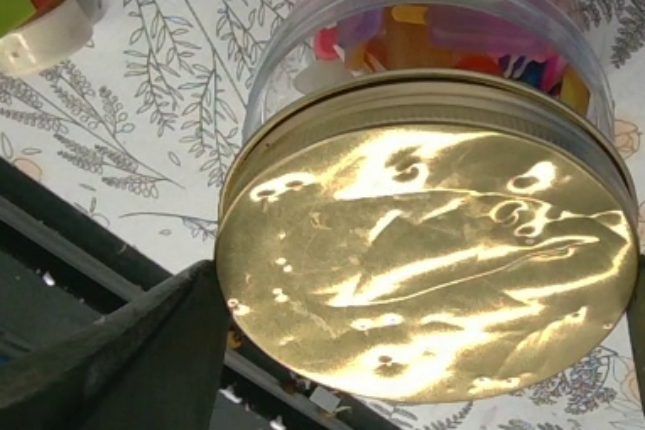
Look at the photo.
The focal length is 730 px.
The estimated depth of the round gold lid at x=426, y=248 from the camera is 134 millimeters.
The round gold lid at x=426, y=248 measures 76 millimeters across.
